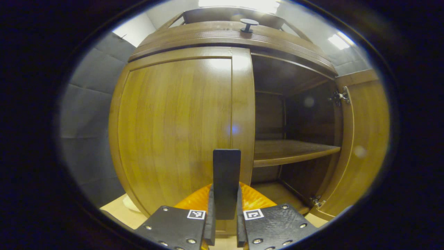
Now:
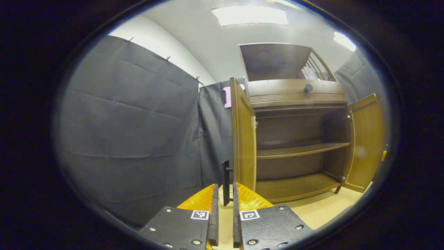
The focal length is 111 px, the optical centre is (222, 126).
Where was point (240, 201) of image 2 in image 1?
on the gripper
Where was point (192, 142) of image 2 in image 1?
hidden
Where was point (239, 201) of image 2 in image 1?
on the gripper
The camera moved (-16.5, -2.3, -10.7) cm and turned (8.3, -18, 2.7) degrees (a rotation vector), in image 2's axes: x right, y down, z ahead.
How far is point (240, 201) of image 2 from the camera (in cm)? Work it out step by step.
Match in image 1: it moves with the camera, so can't triangulate
Depth by eye ≈ 7.2 cm
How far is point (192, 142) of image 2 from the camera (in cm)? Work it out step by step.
Match in image 1: hidden, so can't triangulate
Depth by eye ≈ 103.8 cm
